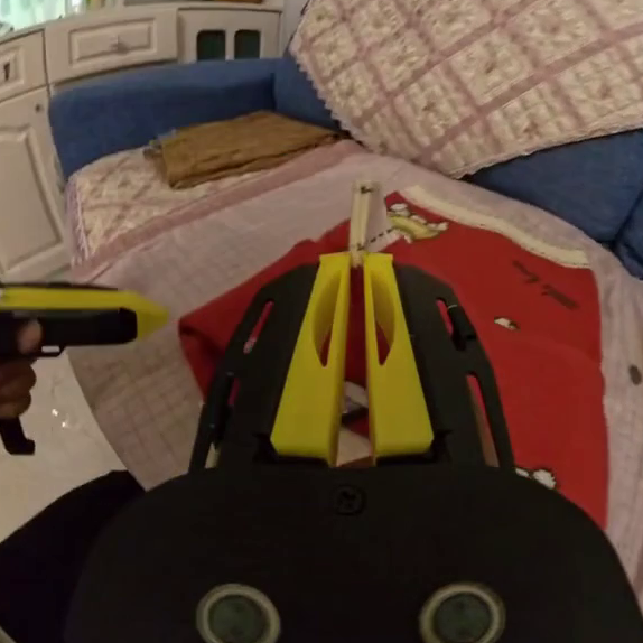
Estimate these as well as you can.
* **pixel of the quilted cover:** (x=492, y=39)
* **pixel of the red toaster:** Not visible.
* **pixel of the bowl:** Not found.
